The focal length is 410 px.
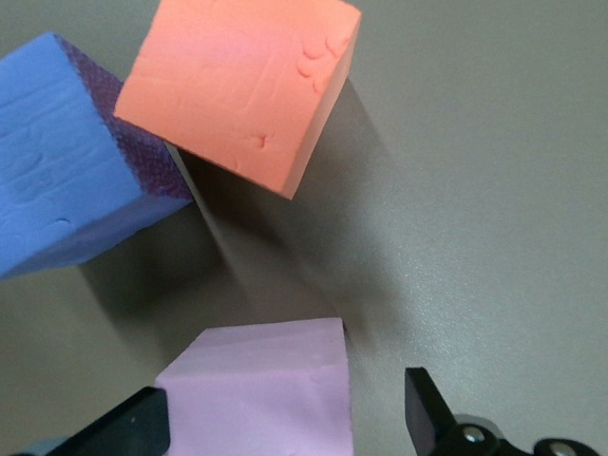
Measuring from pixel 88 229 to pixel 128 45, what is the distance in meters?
0.10

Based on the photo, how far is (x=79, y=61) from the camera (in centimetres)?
13.7

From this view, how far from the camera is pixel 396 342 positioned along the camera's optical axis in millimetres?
186

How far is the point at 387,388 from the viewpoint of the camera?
18.7 cm

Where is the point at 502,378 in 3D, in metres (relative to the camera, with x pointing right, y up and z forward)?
(0.092, -0.069, 0.185)

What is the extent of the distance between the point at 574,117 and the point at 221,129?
0.520ft

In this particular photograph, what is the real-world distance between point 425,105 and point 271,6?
0.288 feet

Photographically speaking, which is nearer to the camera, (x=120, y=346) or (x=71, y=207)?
(x=71, y=207)

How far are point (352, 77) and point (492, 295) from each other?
11.8cm

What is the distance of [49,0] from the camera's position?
18.6cm

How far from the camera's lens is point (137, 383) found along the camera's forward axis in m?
0.19

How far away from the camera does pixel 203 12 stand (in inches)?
4.90

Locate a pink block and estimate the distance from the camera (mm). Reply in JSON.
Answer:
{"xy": [260, 401], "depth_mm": 128}

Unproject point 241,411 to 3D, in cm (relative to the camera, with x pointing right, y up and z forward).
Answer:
(-2.0, -5.8, 12.8)

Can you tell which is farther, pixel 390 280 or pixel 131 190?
pixel 390 280

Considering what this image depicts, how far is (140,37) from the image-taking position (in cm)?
18.5

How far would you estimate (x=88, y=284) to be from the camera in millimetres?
190

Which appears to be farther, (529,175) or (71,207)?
(529,175)
